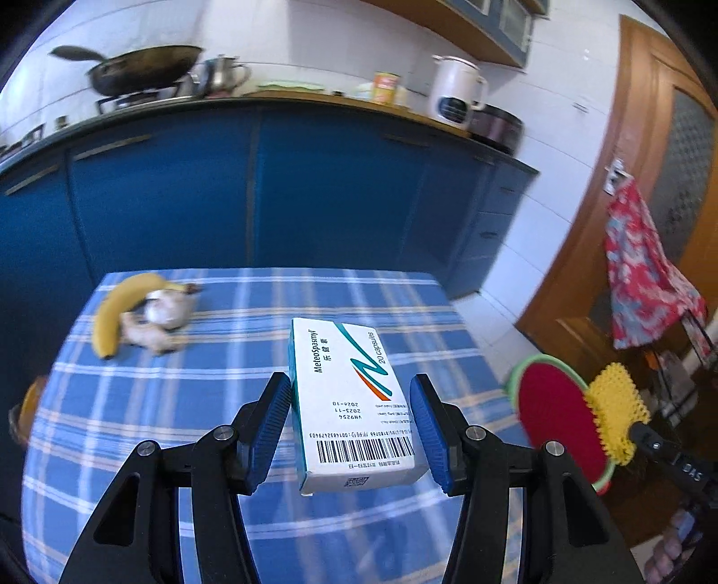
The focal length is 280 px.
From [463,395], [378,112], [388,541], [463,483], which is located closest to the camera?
[463,483]

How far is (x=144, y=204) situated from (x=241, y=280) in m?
0.287

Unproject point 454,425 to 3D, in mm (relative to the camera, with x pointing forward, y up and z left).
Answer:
(80, -39, -33)

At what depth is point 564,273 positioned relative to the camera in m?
1.011

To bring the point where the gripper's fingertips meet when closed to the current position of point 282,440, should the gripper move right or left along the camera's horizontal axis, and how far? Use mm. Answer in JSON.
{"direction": "left", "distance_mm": 60}

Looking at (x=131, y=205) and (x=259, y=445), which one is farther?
(x=131, y=205)

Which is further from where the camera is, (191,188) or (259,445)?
(191,188)

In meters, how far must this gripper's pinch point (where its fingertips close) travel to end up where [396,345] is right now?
0.196

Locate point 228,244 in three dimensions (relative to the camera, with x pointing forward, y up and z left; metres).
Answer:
(0.553, 0.136, 0.272)

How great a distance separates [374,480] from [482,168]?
1030 mm

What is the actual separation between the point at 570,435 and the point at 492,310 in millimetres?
1133

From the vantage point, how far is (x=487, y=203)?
98.1 cm

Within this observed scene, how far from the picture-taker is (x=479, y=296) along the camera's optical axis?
147.3 cm

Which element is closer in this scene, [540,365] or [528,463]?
[528,463]

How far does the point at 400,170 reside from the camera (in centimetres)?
66.5

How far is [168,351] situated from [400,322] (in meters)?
0.284

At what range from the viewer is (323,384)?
0.354 feet

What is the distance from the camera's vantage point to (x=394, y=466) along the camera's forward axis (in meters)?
0.087

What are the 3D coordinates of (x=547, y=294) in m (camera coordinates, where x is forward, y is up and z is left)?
(1.117, 0.062, -0.955)

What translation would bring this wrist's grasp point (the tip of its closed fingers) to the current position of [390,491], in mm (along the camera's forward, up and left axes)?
(61, -118, -31)

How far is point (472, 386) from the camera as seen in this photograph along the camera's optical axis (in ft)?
0.957

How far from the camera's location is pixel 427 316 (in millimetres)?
375

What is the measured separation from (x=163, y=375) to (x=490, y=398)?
358 mm

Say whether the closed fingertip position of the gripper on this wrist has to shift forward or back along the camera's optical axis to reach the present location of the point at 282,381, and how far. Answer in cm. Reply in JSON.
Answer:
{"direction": "back", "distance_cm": 2.4}

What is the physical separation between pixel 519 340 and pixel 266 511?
143.7cm

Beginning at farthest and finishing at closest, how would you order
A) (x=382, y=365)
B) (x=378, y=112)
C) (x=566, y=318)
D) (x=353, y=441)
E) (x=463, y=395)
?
(x=566, y=318) → (x=378, y=112) → (x=463, y=395) → (x=382, y=365) → (x=353, y=441)

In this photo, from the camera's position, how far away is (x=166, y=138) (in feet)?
1.100
